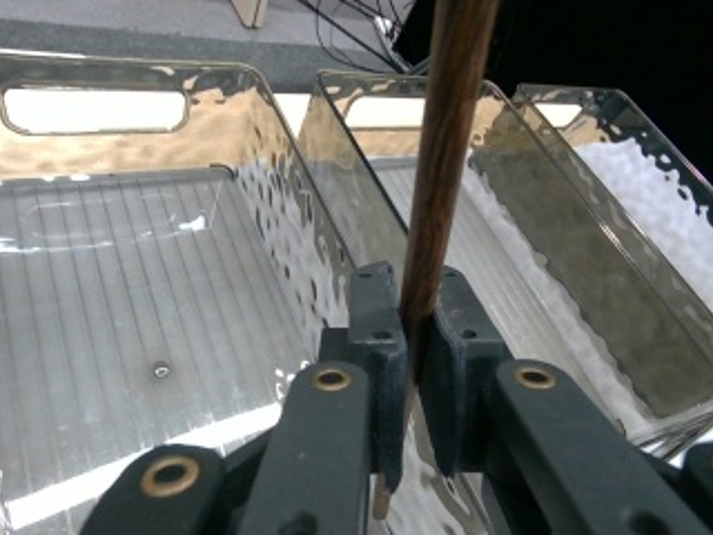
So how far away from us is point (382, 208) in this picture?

0.25 m

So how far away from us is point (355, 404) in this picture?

0.07 m

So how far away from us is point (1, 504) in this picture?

0.18 m

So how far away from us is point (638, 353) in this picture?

0.30 m

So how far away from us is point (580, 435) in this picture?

0.06 m

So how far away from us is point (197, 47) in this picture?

1.46 m

